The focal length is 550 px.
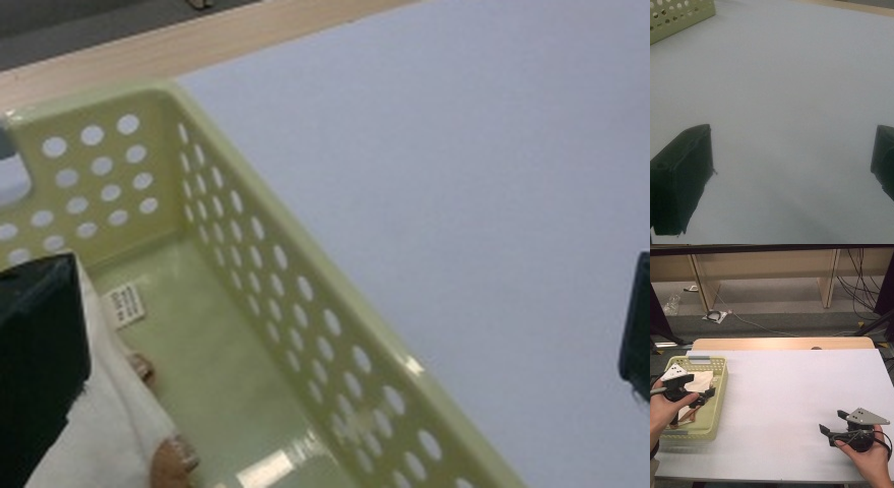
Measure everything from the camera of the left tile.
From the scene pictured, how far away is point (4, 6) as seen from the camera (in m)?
1.716

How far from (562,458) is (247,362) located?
132 millimetres

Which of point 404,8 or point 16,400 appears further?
point 404,8

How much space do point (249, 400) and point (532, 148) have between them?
23.4 cm

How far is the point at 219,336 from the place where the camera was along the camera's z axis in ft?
0.790

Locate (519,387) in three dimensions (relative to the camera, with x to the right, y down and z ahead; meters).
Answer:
(0.083, 0.061, 0.239)

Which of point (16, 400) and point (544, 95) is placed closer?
point (16, 400)

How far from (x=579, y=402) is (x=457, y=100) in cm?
21.3

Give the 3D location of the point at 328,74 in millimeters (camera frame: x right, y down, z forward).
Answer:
(2, -117, 380)

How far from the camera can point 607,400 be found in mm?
238

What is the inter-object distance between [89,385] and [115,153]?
0.312ft

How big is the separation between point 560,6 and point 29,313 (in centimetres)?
51.2

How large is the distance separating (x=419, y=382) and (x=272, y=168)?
195 millimetres

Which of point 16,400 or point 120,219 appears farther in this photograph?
point 120,219

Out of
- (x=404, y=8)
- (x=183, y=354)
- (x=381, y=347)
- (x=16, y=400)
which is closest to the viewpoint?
(x=16, y=400)

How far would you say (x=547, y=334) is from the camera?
25.7cm

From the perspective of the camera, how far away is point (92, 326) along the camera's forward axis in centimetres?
21.9

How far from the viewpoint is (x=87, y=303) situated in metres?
0.227

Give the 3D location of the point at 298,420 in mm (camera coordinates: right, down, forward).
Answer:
(-11, 70, 220)

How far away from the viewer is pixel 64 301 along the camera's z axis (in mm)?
80

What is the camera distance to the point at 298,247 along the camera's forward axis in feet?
0.568

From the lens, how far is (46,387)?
0.247 feet

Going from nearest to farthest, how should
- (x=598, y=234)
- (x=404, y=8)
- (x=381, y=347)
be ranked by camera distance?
1. (x=381, y=347)
2. (x=598, y=234)
3. (x=404, y=8)
